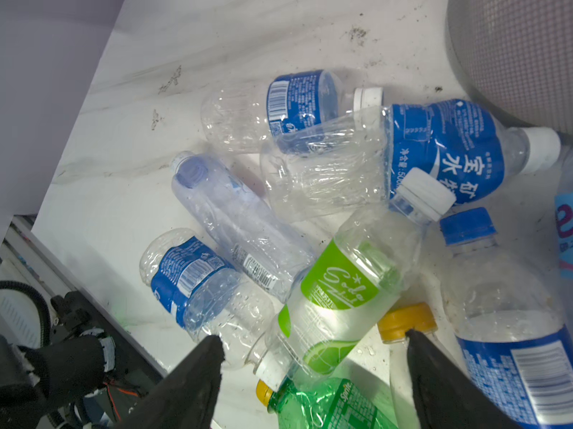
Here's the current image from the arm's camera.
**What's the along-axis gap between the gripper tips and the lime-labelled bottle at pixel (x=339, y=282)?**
approx. 0.056 m

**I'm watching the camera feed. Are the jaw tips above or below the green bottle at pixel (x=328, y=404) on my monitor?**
above

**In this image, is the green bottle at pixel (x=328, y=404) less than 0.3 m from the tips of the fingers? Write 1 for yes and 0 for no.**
1

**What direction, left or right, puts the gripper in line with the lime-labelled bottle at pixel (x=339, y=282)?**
right

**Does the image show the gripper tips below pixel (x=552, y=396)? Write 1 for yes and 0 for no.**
0

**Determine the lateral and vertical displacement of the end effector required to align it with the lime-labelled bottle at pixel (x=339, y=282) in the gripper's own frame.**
0.020 m right; 0.022 m down

